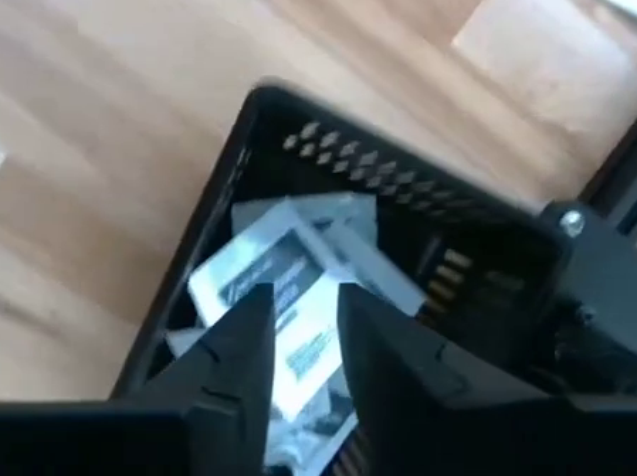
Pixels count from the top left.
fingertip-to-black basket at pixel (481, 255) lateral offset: Right 7 cm
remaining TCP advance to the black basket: 6 cm
